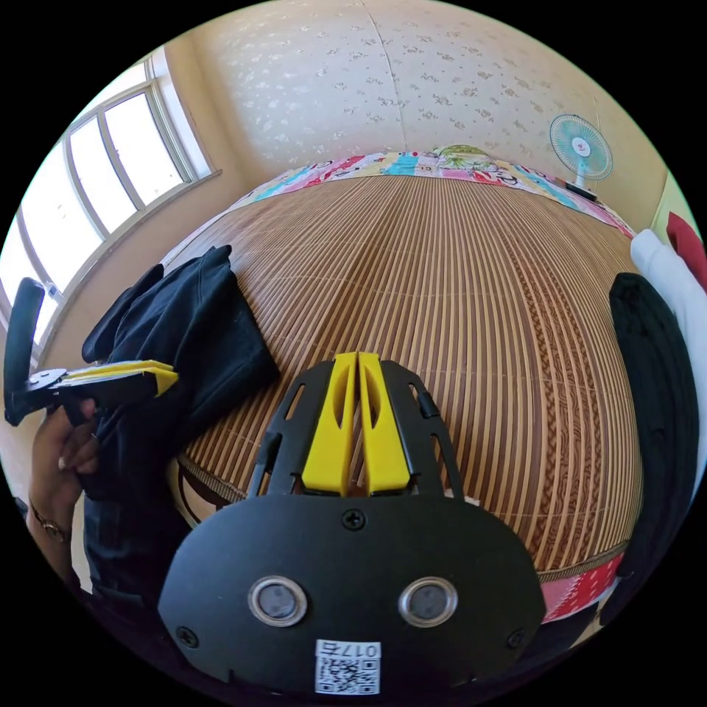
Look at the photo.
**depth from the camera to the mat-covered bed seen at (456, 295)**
19.7 centimeters.

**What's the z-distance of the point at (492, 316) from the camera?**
Its depth is about 17.4 centimeters.

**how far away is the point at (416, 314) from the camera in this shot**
Around 19.4 centimeters.

